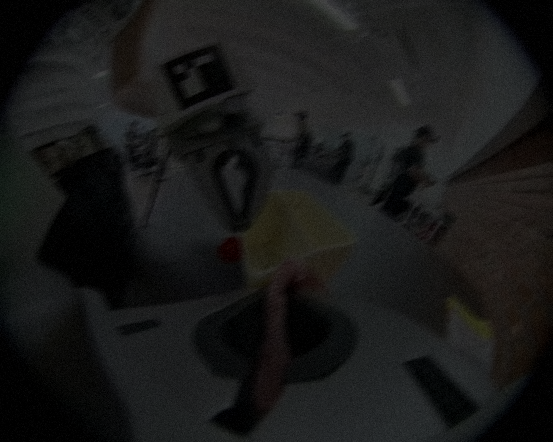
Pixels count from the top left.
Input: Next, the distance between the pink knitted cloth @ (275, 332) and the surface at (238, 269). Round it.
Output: approximately 13 centimetres
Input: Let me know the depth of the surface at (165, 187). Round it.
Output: approximately 38 centimetres
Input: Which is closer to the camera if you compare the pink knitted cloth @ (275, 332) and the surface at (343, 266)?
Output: the pink knitted cloth @ (275, 332)
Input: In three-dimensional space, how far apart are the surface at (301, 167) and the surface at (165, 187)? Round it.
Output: approximately 129 centimetres
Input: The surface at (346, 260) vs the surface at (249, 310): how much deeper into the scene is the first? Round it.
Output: approximately 17 centimetres
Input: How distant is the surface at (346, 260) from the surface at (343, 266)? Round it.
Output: approximately 2 centimetres
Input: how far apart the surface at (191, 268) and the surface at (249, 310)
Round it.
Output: approximately 16 centimetres
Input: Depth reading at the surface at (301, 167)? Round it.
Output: approximately 138 centimetres
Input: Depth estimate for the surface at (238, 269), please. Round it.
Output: approximately 19 centimetres
